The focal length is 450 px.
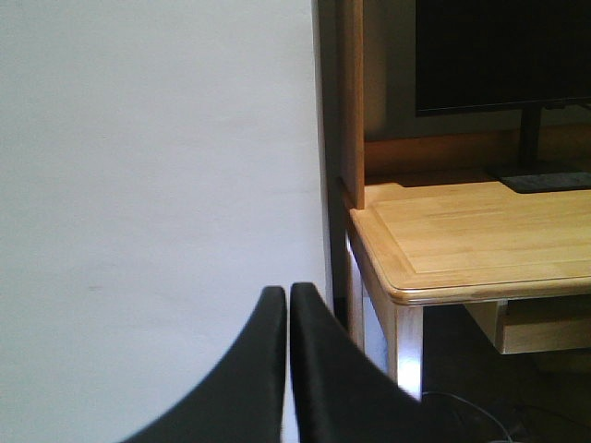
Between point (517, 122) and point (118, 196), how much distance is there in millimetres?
877

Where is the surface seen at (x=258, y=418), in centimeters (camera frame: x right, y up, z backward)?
(-0.4, -3.0, -6.3)

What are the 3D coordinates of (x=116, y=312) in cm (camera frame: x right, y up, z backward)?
(-33.5, -22.0, -91.3)

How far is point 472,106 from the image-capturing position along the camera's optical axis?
34.47 inches

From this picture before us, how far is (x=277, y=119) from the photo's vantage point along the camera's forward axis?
0.796 metres

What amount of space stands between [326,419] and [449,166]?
1.065 meters

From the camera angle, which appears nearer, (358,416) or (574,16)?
(358,416)

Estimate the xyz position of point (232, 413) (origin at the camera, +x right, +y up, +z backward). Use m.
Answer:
(-0.008, -0.030, -0.065)

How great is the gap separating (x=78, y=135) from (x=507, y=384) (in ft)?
4.493

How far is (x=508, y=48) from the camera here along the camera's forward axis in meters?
0.837

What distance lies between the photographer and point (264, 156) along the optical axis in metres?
0.818

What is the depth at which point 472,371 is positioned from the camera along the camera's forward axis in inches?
57.60

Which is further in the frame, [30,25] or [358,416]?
[30,25]

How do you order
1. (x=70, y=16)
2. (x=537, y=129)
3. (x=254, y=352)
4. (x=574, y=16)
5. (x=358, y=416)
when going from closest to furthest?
(x=358, y=416) < (x=254, y=352) < (x=70, y=16) < (x=574, y=16) < (x=537, y=129)

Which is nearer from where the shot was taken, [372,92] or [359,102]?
[359,102]

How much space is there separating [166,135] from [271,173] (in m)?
0.194

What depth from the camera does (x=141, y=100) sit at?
779 mm

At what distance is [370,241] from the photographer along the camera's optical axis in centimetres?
72.2

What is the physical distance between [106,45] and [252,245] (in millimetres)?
424

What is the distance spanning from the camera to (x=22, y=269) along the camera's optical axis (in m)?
0.879

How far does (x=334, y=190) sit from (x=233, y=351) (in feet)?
3.114

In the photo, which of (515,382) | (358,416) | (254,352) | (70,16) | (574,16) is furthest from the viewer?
(515,382)

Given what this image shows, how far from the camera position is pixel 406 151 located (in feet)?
3.431
